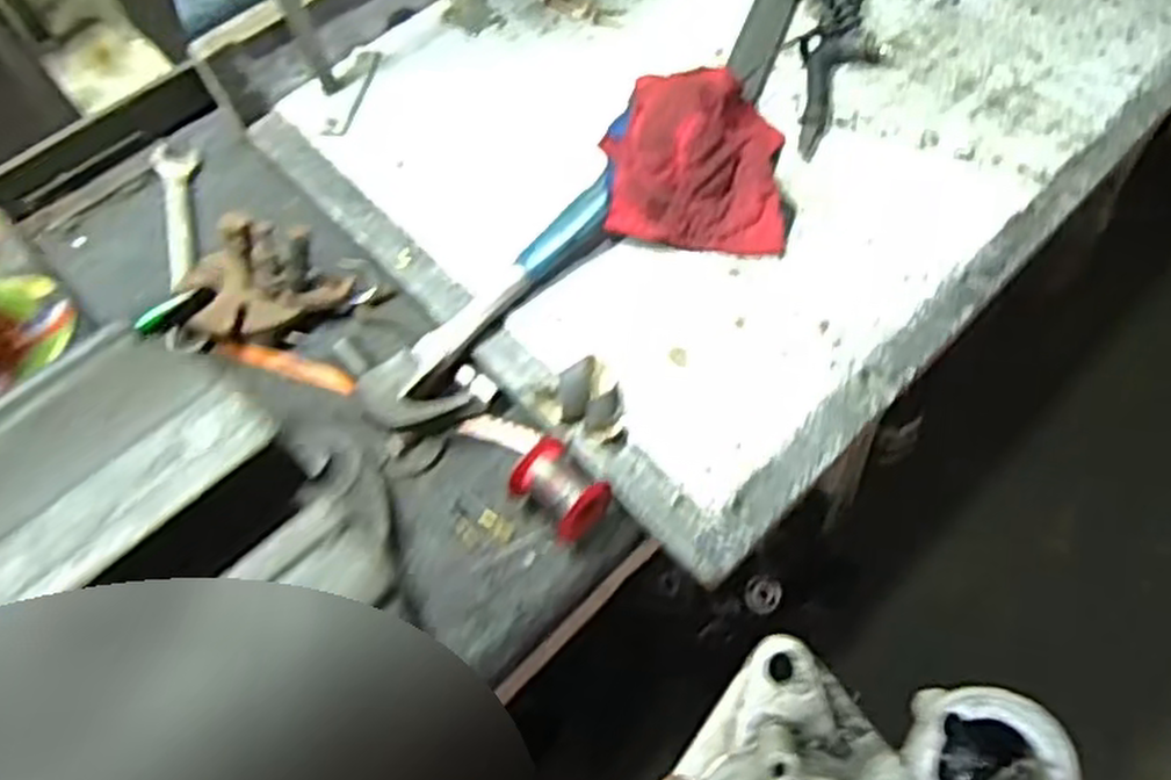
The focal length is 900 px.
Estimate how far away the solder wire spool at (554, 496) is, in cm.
62.6
